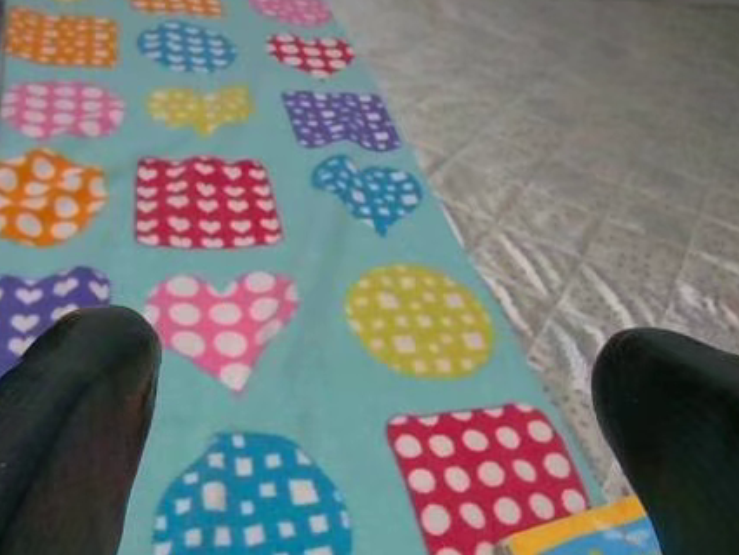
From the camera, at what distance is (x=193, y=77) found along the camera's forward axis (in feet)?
2.761

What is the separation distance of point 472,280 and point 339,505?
283mm

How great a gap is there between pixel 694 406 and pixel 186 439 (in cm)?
41.8

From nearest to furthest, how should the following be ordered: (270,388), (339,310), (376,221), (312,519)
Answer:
(312,519) → (270,388) → (339,310) → (376,221)

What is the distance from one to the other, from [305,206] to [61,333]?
61.1 cm

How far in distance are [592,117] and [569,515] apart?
2.262ft

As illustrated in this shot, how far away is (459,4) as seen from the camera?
4.209 ft

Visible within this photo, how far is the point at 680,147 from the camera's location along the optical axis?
100.6 cm

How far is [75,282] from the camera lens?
0.537m

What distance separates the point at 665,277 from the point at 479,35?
2.000ft

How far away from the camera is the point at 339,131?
0.825 m

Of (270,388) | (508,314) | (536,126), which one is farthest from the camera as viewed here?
(536,126)

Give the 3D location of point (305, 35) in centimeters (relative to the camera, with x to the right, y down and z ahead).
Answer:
(-9.2, -34.4, 101.4)

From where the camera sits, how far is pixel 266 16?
102.9cm

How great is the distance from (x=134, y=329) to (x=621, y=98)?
1.128m

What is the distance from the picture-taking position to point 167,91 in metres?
0.802

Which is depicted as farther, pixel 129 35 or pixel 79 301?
pixel 129 35

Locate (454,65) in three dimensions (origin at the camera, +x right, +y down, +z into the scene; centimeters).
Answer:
(12.7, -31.5, 106.5)

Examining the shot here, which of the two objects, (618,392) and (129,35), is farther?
(129,35)

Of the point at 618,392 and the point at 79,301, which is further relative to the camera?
the point at 79,301

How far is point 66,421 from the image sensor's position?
0.223 feet

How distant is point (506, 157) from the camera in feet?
2.870

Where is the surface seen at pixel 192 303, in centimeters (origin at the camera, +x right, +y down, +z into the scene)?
(-14.1, 2.1, 55.6)
